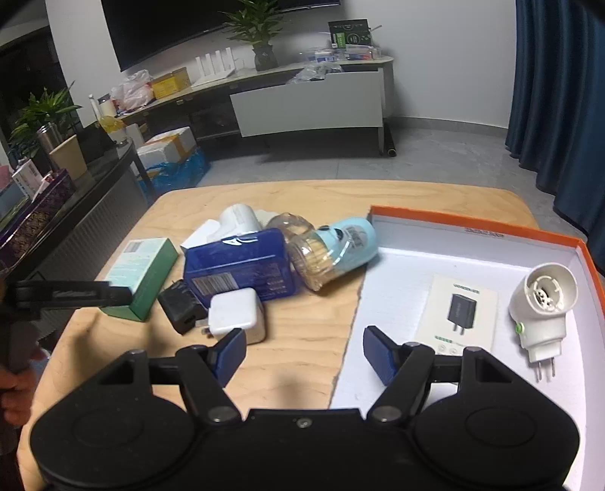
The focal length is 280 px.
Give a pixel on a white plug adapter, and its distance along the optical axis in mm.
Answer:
(539,306), 150 mm

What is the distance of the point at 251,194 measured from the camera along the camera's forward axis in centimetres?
39.2

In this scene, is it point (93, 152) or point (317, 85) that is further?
point (317, 85)

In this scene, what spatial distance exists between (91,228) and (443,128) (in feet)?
5.499

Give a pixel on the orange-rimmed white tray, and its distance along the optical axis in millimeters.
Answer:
(473, 227), 220 millimeters

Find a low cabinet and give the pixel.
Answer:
(310,98)

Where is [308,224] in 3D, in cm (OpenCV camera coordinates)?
(0.3, -4.3, 28.3)

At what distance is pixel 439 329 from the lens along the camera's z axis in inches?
6.97

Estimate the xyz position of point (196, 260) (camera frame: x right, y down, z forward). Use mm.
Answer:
(-90, -5, 221)

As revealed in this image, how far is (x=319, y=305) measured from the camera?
0.801 ft

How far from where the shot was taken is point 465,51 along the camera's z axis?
942 millimetres

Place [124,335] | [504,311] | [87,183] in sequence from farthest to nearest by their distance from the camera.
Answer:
[87,183] → [124,335] → [504,311]

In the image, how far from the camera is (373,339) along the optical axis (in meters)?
0.117

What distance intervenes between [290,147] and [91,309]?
1.289 metres

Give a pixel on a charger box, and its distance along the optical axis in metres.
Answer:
[459, 312], 0.182 metres

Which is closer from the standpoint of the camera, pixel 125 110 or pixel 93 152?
pixel 93 152

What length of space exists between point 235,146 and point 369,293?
5.040 ft

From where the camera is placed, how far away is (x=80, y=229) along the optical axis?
0.471 metres

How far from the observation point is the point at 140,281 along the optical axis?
257 mm

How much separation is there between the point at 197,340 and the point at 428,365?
0.212 meters

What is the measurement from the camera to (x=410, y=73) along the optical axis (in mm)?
1149

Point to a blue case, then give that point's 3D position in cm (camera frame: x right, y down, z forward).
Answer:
[238,266], at (-5.1, 0.0, 21.3)
